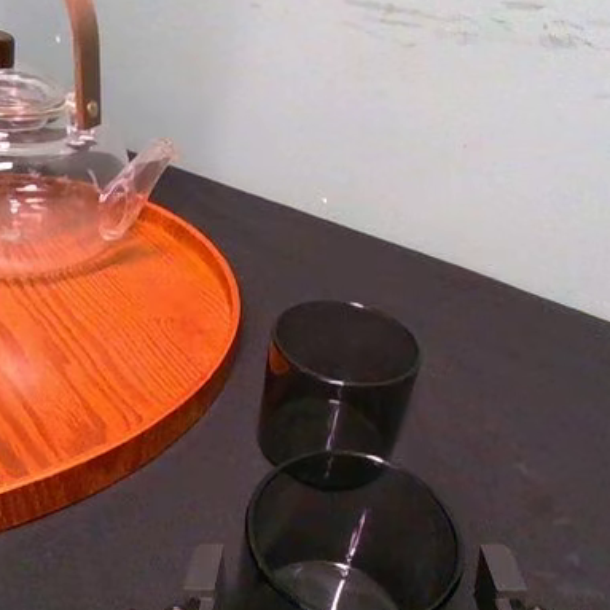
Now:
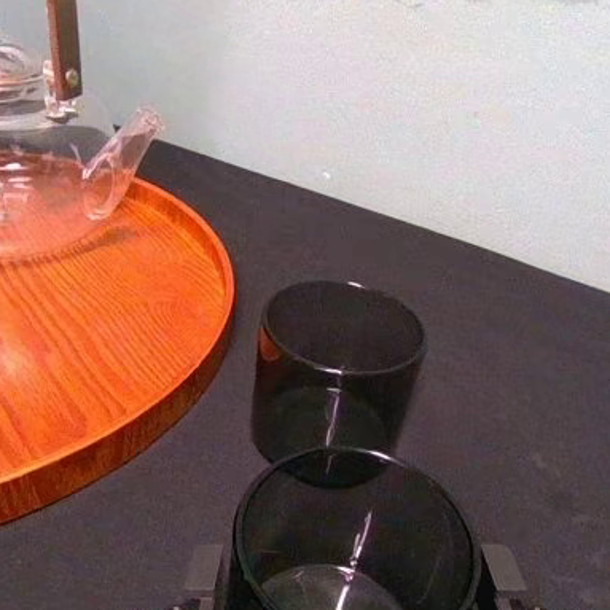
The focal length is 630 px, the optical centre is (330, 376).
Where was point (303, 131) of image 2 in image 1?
[302, 158]
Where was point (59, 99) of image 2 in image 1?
[80, 128]
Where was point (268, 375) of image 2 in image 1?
[275, 386]
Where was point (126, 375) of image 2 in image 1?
[141, 385]
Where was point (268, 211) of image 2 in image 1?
[269, 232]
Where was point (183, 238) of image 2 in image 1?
[190, 257]
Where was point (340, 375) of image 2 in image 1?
[341, 386]
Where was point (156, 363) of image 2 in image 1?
[169, 375]
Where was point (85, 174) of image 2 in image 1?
[102, 198]
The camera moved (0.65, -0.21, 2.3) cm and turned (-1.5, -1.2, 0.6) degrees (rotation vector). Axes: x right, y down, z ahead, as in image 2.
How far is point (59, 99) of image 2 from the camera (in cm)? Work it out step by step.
Same point in image 1: (80, 128)
Lens distortion: small
Corrected for the turn = (80, 128) rotated by (1.5, 1.2, -0.6) degrees = (90, 113)
Shift in x = 90 - 59 = 31 px
Pixels from centre = 90 - 330 = -240 px
Depth = (focal length × move right - pixels from centre × move ahead) / shift = (630 × 0.65 - (-240) × 2.3) / 31 = (409.5 - (-552)) / 31 = 961.5 / 31 = 31.0 cm
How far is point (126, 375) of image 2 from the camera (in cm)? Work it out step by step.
Same point in image 1: (141, 385)
Lens distortion: small
Corrected for the turn = (141, 385) rotated by (1.5, 1.2, -0.6) degrees = (155, 370)
Shift in x = 155 - 126 = 29 px
Pixels from centre = 155 - 330 = -175 px
Depth = (focal length × move right - pixels from centre × move ahead) / shift = (630 × 0.65 - (-175) × 2.3) / 29 = (409.5 - (-402.5)) / 29 = 812 / 29 = 28.0 cm
